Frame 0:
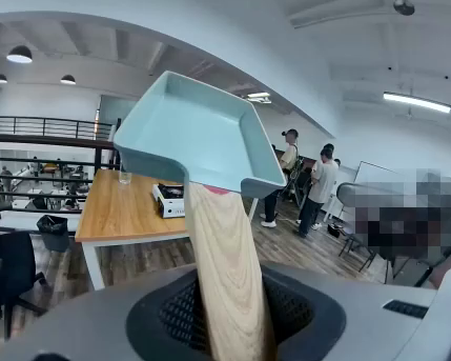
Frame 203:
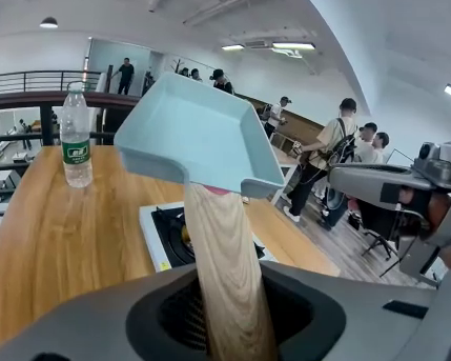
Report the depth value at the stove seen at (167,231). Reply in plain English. Roughly 33 cm from the viewpoint.
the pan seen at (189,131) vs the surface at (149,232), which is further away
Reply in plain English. That would be the surface at (149,232).
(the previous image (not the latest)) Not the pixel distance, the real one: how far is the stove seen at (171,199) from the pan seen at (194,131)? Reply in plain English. Roughly 76 cm.
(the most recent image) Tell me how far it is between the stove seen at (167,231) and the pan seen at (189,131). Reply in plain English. Roughly 24 cm in a straight line.
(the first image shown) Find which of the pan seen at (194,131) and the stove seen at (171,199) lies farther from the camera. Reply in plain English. The stove, by depth.
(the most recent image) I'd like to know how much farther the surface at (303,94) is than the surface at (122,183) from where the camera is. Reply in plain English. About 344 cm further away.
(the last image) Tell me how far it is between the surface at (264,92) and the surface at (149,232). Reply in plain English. It's about 569 cm.
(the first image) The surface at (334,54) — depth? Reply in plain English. Maybe 215 cm.
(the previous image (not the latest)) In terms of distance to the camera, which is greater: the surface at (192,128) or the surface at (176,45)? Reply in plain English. The surface at (176,45) is further away.
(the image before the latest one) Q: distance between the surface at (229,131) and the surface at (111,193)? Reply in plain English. Just about 102 cm.
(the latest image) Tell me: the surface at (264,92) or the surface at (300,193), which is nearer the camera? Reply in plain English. The surface at (300,193) is nearer.
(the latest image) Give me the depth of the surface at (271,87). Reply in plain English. It's 466 cm away.
